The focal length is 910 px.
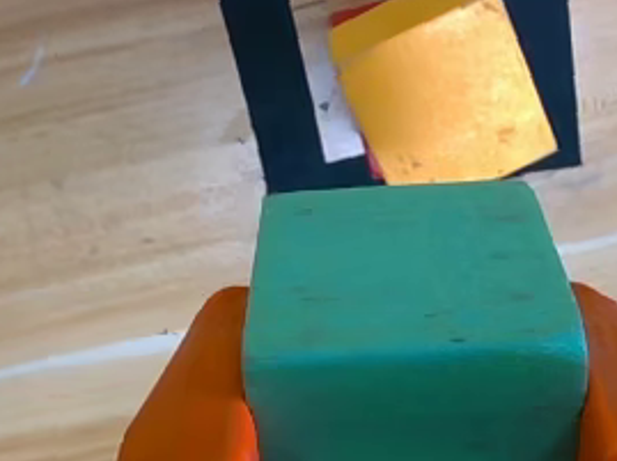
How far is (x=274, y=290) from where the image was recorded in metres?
0.11

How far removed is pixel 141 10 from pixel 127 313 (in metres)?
0.10

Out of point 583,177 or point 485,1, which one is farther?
point 583,177

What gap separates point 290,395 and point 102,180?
0.20 meters

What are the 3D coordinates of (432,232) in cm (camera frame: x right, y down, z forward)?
(1.6, 0.0, 11.9)

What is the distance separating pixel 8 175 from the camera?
0.934ft

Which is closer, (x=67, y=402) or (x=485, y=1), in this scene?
(x=485, y=1)

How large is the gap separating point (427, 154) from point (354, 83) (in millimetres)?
23

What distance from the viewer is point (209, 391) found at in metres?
0.11

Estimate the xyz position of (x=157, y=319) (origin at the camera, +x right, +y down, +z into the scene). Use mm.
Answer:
(-51, 30, 307)

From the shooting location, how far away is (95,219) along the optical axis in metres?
0.29

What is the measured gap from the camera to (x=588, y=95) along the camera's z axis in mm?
283

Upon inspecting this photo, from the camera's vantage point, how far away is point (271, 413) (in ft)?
0.35

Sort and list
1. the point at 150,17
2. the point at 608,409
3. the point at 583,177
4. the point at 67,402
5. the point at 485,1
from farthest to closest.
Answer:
the point at 67,402 > the point at 583,177 > the point at 150,17 > the point at 485,1 > the point at 608,409

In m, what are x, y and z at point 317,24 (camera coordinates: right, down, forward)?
(0.003, -0.061, 0.271)

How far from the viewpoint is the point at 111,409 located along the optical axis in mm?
321

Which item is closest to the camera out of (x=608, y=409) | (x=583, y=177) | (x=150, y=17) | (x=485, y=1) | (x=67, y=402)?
(x=608, y=409)

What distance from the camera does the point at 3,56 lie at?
0.27 m

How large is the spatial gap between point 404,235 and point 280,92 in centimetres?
16.7

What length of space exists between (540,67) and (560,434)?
7.53 inches

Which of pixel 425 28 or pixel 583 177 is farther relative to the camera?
pixel 583 177

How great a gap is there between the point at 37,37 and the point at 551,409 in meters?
0.21

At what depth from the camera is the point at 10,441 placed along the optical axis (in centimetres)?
32.4
